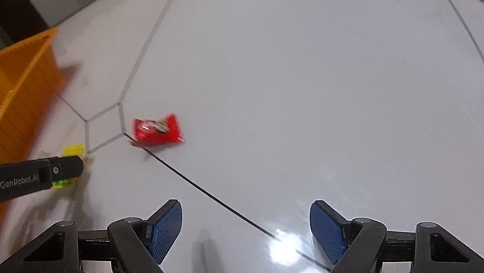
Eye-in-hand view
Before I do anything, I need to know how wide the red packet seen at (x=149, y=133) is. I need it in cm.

2.1 centimetres.

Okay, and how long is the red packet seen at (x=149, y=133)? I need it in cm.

4.0 centimetres.

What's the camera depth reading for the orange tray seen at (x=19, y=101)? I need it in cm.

27.4 centimetres.

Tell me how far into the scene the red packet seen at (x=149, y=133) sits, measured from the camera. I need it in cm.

23.7 centimetres.

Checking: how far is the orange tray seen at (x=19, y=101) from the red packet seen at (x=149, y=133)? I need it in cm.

18.9 centimetres.

